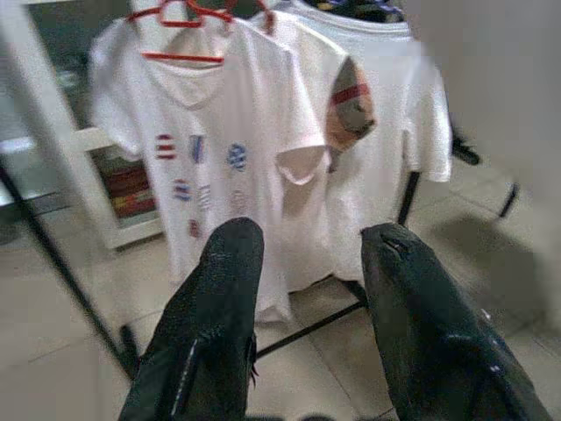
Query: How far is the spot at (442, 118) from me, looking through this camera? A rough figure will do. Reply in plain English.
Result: I'd estimate 61 cm.
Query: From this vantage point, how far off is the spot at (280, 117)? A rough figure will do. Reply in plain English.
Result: The depth is 50 cm.
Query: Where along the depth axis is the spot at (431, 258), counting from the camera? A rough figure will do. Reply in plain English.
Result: Maybe 8 cm.
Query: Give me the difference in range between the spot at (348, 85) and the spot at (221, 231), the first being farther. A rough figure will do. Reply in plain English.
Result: It's 43 cm deeper.
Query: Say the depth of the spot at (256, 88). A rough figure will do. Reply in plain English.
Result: Close to 49 cm.
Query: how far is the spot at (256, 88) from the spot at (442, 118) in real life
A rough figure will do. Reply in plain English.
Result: ~33 cm
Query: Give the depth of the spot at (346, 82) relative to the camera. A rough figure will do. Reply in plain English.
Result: The spot at (346, 82) sits about 52 cm away.
